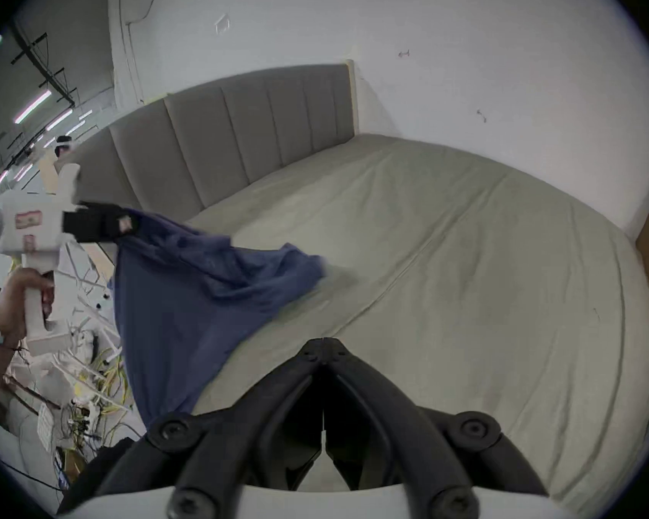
[request] Let me know the depth of the spot at (211, 162).
(A) 12 inches (B) 7 inches (C) 4 inches (D) 21 inches
[reply] D
[request] Let me know the depth of the spot at (370, 87).
(A) 19 inches (B) 31 inches (C) 49 inches (D) 12 inches
[reply] B
[request] Let me know the depth of the spot at (165, 113).
(A) 8 inches (B) 15 inches (C) 25 inches
[reply] B
[request] Let me know the depth of the spot at (402, 338).
(A) 1 inch (B) 2 inches (C) 5 inches (D) 10 inches
[reply] D
[request] Let me know the depth of the spot at (321, 79).
(A) 26 inches (B) 55 inches
[reply] A
[request] Let me know the depth of the spot at (337, 188).
(A) 21 inches (B) 10 inches
[reply] A
[request] Checking: how far is the spot at (353, 182) from my camera right now?
(A) 22 inches (B) 31 inches
[reply] A
